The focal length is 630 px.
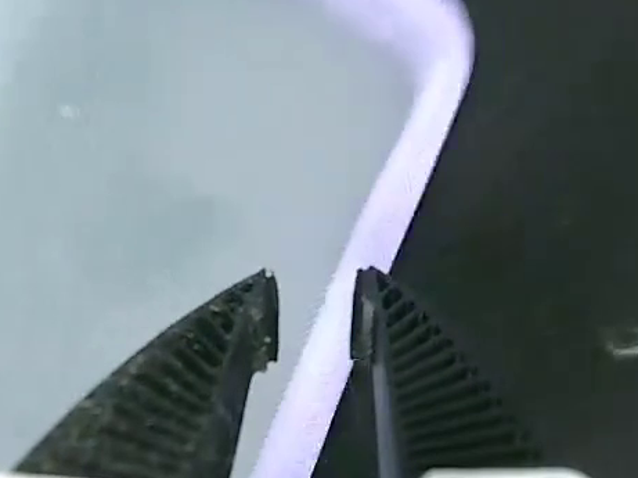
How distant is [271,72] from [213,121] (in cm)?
2.2

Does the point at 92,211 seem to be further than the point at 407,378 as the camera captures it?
Yes

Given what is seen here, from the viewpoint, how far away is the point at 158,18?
0.17m

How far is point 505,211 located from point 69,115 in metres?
0.14

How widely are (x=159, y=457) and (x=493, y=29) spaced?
0.520 feet

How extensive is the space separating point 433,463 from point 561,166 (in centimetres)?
14.7

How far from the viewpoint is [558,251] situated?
21.1 centimetres

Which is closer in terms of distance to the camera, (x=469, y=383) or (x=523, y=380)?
(x=469, y=383)

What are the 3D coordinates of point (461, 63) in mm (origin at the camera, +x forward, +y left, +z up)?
(189, -43, 53)

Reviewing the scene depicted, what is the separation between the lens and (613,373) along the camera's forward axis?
225mm

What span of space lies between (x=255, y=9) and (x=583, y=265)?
13.6 cm

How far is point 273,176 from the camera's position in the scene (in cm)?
18.5

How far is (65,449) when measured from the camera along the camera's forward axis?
0.285 ft

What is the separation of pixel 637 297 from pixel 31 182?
19.9 centimetres

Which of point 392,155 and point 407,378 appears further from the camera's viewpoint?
point 392,155

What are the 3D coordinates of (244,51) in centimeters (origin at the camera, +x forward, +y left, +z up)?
(17.6, 2.1, 5.3)

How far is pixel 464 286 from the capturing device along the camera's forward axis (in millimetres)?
206

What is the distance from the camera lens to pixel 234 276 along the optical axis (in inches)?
7.41

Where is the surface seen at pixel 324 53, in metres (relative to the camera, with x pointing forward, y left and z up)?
(0.181, -0.002, 0.054)

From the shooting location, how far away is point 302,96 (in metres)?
0.18

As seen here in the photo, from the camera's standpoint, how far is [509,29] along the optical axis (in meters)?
0.19
